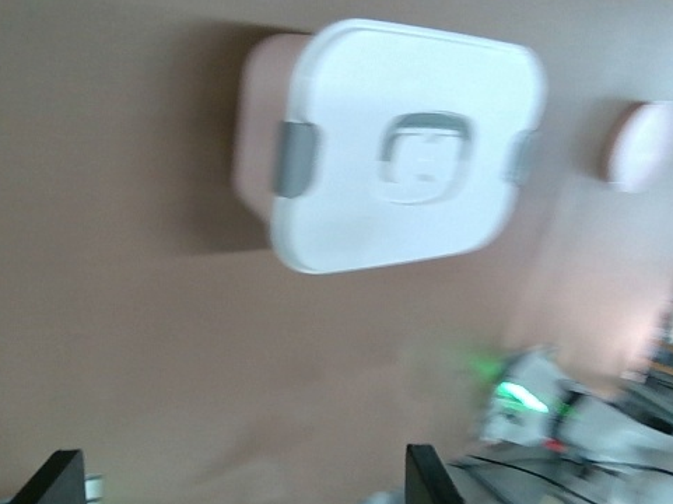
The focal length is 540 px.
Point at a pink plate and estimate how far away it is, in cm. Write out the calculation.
Position in the image: (641, 142)
Endpoints: (614, 187), (669, 102)
Size in pixels = √((669 - 614)² + (187 - 102)²) = 101 px
Actual size ≈ 18.9 cm
Distance from the camera = focal length × actual size / size in pixels = 540 × 18.9 / 101 = 101.0 cm
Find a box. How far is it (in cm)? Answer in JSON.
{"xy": [406, 139], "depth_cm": 53.0}
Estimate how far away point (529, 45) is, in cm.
79.2
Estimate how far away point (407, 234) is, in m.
0.59
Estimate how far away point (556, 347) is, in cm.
124.6
